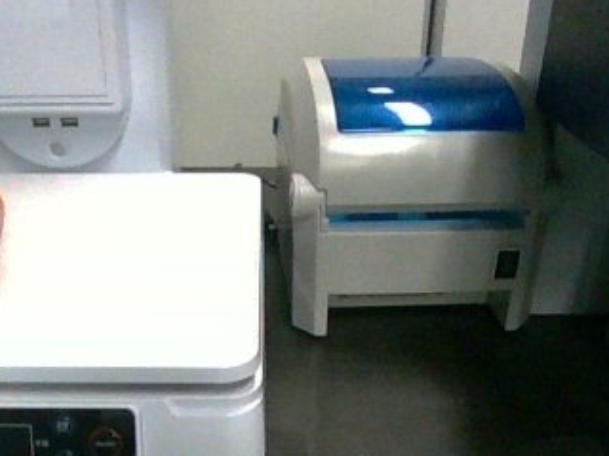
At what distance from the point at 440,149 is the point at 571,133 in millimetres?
88

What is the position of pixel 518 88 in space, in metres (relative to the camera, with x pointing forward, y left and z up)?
(0.539, -0.142, 0.091)

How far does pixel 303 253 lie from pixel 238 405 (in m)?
0.184

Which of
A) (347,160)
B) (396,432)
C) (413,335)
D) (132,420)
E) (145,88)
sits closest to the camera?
(132,420)

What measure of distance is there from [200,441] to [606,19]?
1.032 ft

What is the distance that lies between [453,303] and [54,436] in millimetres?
326

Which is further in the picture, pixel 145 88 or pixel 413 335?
pixel 145 88

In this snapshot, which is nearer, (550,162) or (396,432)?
(396,432)

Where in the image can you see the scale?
[126, 266]

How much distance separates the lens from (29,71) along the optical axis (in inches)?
23.92

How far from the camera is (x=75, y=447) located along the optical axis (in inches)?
13.92

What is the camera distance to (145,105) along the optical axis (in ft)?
2.176

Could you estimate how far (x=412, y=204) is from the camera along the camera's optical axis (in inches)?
20.42

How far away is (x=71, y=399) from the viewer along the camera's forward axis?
1.154 ft

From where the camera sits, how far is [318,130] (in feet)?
1.679

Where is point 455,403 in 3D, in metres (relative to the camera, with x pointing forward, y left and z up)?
(0.486, -0.096, -0.113)

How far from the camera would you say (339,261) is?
0.530 meters

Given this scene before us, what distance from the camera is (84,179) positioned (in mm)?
595
